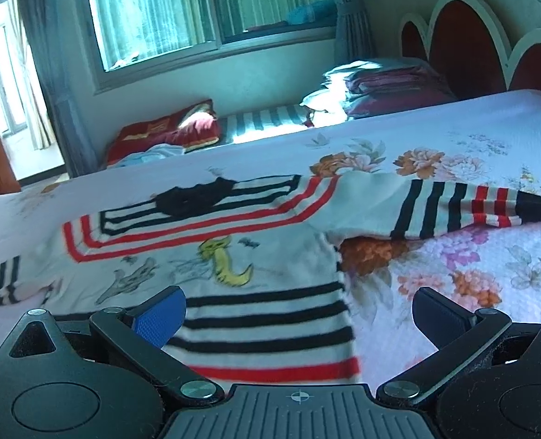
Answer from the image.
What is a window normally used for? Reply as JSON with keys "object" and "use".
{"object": "window", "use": "letting in light and air"}

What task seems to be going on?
Probably folding a garment

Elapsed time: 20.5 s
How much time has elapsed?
The elapsed time is 20.5 s.

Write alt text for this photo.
A striped long-sleeved top lies spread out on a floral bedsheet in front of a two-jawed gripper.

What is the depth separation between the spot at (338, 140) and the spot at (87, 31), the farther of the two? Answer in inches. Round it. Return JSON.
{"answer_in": 42}

